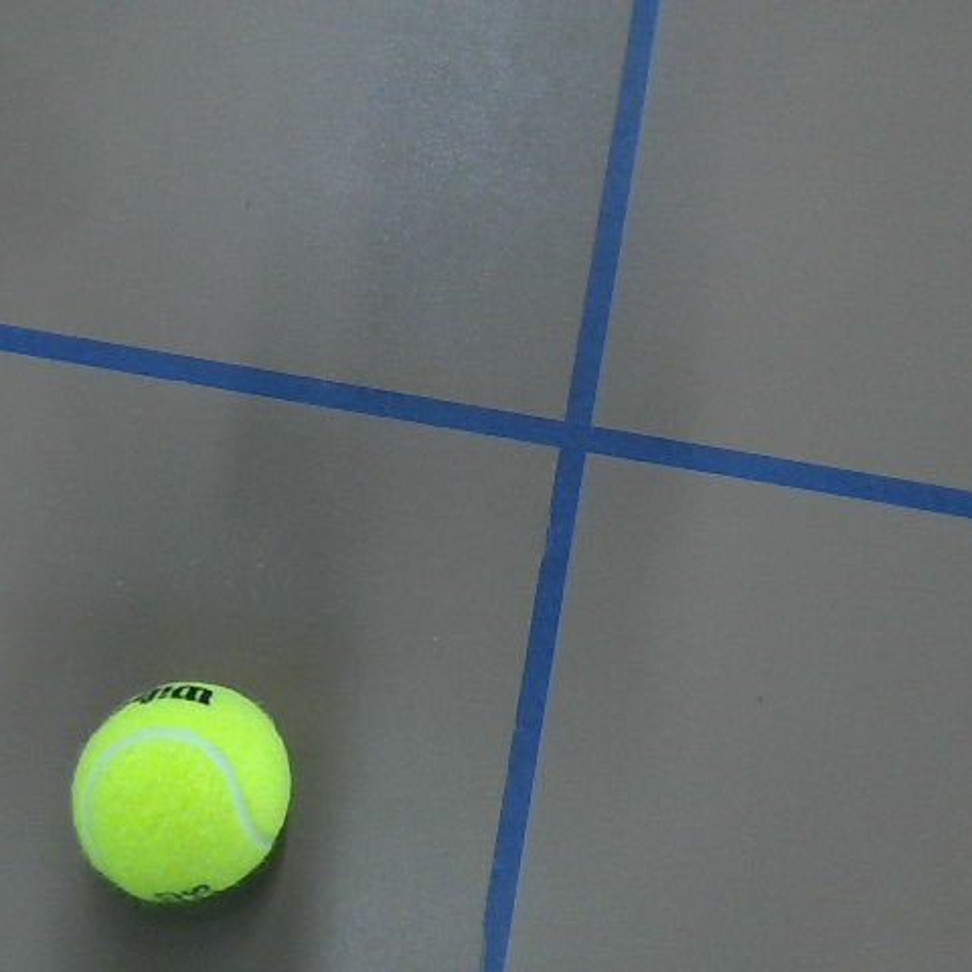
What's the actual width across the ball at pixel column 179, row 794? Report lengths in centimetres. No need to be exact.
7 cm, roughly.
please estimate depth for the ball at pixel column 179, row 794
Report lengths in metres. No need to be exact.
Close to 0.28 m.
